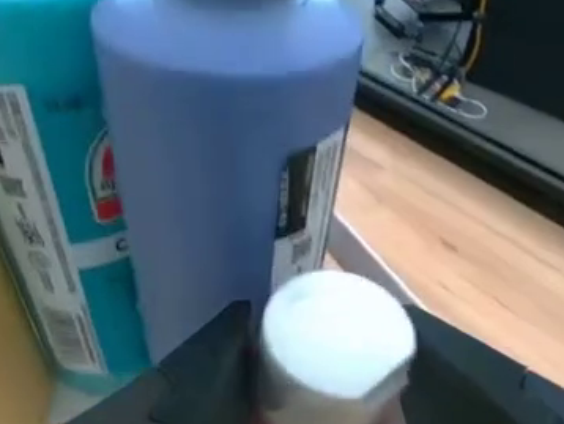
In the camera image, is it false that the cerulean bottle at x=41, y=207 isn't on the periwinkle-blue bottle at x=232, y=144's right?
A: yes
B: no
B: no
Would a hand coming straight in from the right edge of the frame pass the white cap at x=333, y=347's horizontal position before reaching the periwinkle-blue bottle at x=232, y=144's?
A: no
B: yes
B: yes
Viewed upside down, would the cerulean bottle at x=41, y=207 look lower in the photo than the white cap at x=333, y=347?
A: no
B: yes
B: yes
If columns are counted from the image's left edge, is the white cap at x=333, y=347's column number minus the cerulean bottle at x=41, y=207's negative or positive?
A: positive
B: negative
A: positive
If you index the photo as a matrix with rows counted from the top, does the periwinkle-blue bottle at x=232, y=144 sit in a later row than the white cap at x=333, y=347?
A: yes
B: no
B: no
